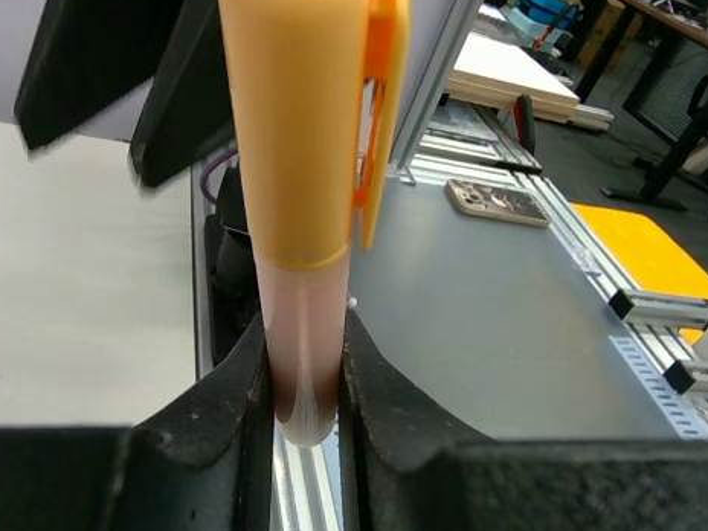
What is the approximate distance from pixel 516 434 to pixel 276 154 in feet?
1.703

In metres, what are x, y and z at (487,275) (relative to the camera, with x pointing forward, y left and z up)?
(0.727, -0.158, -0.011)

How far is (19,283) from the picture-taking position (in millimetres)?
474

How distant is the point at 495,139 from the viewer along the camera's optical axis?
1080mm

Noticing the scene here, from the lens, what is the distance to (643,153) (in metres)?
4.210

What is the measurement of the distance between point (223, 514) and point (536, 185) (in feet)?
3.237

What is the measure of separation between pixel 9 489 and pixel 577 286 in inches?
31.65

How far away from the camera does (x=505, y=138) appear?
3.610 feet

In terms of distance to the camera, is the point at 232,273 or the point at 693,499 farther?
the point at 232,273

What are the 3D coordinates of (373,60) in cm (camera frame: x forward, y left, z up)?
(7.0, -0.2, 2.4)

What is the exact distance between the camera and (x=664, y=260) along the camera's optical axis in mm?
1897

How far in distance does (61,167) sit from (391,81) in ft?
2.061

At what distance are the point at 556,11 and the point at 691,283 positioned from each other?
3238mm

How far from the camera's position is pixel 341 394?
0.120 m

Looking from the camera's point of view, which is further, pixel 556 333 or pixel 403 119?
pixel 403 119

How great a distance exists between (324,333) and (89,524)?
0.067 meters

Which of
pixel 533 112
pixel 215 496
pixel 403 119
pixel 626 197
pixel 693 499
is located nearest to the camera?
pixel 693 499

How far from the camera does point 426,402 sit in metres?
0.093

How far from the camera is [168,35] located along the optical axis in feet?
0.554

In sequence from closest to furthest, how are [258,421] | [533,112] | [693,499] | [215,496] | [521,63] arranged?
[693,499] < [215,496] < [258,421] < [533,112] < [521,63]

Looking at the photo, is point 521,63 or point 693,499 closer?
point 693,499

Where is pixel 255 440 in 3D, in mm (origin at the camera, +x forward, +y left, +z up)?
(95, 16, -28)

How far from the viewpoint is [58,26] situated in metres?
0.137
